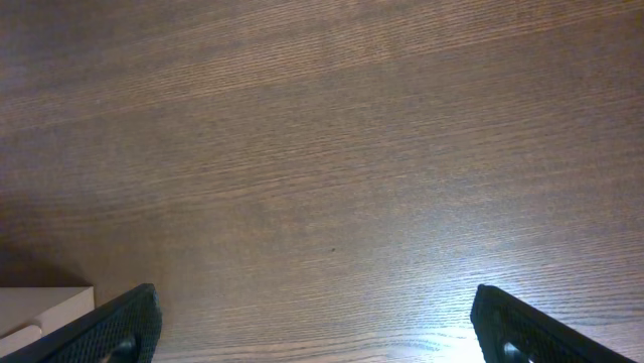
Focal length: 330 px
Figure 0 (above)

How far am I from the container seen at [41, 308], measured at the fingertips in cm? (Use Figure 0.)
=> 29.1 centimetres
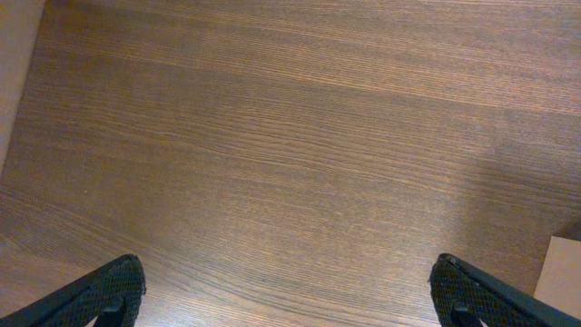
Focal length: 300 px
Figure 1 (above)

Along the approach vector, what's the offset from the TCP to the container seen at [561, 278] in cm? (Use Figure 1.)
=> 13.9 centimetres
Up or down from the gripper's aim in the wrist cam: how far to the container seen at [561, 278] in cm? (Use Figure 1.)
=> 15.5 centimetres down
